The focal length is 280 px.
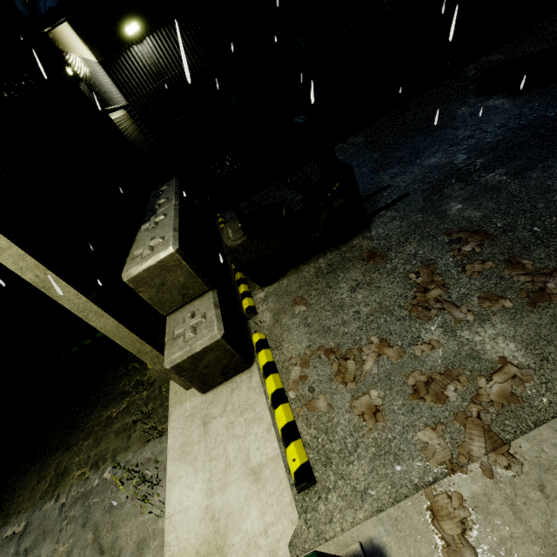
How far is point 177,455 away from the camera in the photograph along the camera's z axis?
3.91 meters

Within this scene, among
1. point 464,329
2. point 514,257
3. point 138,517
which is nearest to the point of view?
point 464,329

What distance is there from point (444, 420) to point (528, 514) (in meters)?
0.82

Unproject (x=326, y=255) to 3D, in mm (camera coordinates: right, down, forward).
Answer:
(932, -445, 5371)

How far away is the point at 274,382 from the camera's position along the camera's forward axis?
3770mm

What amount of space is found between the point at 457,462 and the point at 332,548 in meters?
1.34

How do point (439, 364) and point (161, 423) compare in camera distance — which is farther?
point (161, 423)

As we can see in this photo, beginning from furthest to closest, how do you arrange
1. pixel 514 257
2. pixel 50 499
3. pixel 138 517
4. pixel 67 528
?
pixel 50 499
pixel 67 528
pixel 138 517
pixel 514 257

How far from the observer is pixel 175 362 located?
388 cm

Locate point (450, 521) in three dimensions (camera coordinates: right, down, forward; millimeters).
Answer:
(1361, 1926, 2205)

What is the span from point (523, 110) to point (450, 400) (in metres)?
6.55

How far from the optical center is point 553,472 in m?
2.15

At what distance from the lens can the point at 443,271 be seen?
13.1ft

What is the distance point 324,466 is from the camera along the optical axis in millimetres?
2971

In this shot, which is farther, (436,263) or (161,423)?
(161,423)

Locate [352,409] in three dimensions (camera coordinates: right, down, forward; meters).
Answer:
(0.86, 1.52, 3.24)

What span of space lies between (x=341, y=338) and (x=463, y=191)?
3515 mm

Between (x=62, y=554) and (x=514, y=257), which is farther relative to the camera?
(x=62, y=554)

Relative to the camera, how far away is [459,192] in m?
4.97

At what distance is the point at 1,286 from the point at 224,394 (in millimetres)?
9243

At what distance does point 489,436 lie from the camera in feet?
8.41

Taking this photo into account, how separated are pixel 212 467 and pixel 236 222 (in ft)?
12.9

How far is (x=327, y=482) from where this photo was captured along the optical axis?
9.37 feet
